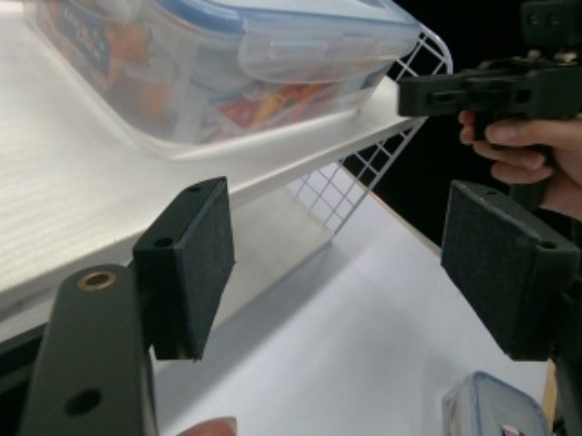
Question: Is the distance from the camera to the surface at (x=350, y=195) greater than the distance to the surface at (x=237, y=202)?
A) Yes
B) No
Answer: A

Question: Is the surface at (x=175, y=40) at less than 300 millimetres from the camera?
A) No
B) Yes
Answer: B

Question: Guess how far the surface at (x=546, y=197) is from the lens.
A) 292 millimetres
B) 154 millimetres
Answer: A

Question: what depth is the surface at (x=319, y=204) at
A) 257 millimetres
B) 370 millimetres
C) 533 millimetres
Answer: C

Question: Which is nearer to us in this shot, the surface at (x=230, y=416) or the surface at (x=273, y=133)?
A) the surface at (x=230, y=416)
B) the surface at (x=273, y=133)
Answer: B

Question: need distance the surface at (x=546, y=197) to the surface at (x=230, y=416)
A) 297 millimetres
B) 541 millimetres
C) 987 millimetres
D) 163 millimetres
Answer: A

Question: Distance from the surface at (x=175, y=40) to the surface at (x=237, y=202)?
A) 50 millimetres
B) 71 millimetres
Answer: B

